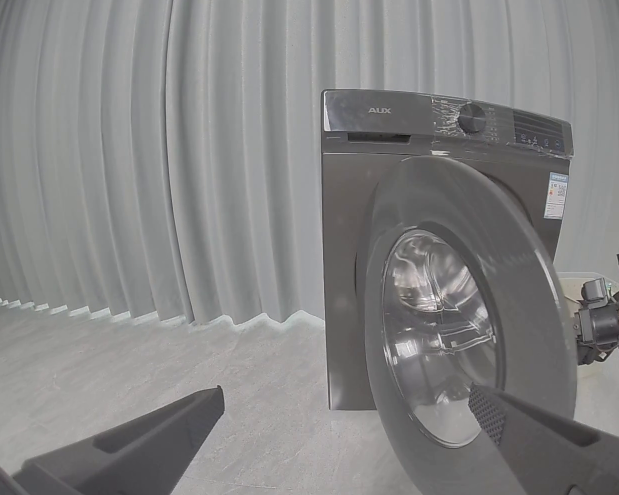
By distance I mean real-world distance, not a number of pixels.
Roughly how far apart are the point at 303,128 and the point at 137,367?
45.74 inches

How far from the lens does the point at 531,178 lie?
17.41 inches

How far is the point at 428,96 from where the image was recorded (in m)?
0.434

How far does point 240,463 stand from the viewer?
0.550m

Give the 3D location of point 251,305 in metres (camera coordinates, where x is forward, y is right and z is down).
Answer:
(1.223, -0.279, 0.276)

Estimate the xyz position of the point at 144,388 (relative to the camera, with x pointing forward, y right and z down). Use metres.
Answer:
(0.800, -0.620, 0.503)

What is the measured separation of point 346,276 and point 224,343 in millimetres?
767

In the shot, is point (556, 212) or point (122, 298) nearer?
point (556, 212)

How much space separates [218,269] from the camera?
1.166 metres

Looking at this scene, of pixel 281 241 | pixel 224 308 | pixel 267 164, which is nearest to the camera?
pixel 267 164

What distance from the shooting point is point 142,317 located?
4.081 ft

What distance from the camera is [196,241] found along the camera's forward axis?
1.117m

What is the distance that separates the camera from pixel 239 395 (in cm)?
78.5

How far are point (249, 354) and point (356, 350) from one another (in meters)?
0.555

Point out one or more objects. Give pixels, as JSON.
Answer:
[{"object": "open door", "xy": [462, 337]}]

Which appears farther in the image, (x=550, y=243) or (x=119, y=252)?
(x=119, y=252)

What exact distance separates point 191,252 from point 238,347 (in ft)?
1.497

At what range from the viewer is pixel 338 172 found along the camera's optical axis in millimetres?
495
